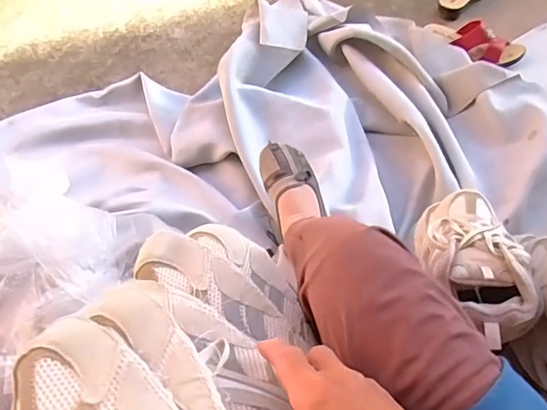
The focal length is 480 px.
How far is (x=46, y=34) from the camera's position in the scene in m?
1.389

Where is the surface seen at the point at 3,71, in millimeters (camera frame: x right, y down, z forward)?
(-724, -358, 1324)

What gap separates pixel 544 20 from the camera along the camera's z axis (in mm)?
1204

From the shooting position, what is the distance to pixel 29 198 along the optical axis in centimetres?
77.4

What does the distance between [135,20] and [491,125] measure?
3.284ft

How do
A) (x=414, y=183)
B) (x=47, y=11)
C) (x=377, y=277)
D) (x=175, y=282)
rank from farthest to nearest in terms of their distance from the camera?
(x=47, y=11), (x=414, y=183), (x=175, y=282), (x=377, y=277)

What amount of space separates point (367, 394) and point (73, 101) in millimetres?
1098

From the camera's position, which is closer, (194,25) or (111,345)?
(111,345)

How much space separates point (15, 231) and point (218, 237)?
320 mm

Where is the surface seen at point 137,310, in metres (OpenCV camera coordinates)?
(-0.094, 0.073, 0.338)

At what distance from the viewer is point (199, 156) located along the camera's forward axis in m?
0.973

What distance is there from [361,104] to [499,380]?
80.0 cm

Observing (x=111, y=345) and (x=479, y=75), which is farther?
(x=479, y=75)

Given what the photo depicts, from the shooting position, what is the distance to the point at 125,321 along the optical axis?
33.2 centimetres

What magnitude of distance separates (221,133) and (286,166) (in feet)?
0.716

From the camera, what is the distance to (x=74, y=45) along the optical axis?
1346 mm

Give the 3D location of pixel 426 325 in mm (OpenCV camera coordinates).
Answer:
(111, 87, 344)

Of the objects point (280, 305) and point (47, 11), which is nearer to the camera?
point (280, 305)

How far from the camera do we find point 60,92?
47.71 inches

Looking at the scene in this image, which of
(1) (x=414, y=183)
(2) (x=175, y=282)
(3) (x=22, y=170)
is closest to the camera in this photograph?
(2) (x=175, y=282)

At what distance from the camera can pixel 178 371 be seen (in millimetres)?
308

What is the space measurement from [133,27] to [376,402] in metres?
1.330

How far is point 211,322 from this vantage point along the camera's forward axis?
0.392 m
